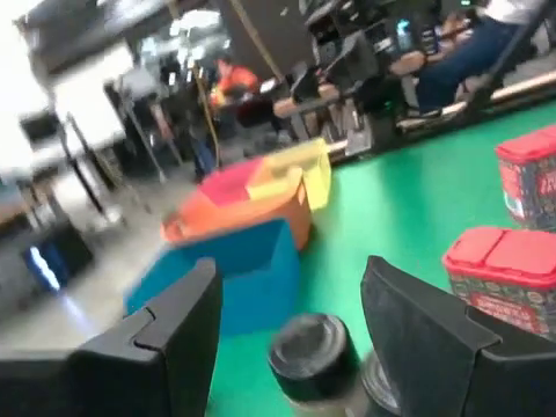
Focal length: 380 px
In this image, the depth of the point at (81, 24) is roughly 3.4 metres.
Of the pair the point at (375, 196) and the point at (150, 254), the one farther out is the point at (150, 254).
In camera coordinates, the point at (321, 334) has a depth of 0.2 metres.
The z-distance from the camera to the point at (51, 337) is 2.3 metres.
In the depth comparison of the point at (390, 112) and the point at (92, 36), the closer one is the point at (390, 112).
